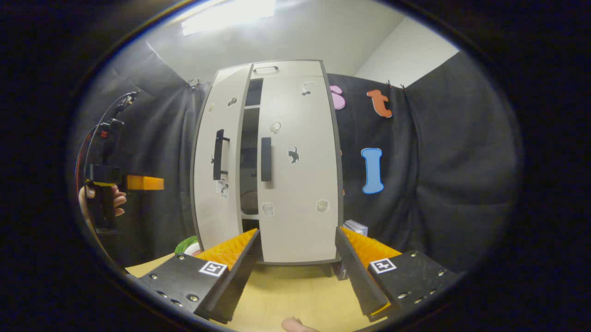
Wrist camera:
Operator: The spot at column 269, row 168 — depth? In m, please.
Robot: 0.398 metres
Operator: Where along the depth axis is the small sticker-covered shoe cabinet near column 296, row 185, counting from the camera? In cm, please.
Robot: 43.2 centimetres
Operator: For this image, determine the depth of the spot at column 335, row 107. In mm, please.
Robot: 835 millimetres
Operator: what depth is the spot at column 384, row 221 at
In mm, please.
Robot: 797 millimetres
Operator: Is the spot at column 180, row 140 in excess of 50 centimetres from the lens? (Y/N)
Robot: Y
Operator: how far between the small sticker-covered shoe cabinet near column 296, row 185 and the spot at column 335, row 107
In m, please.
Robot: 0.687 metres
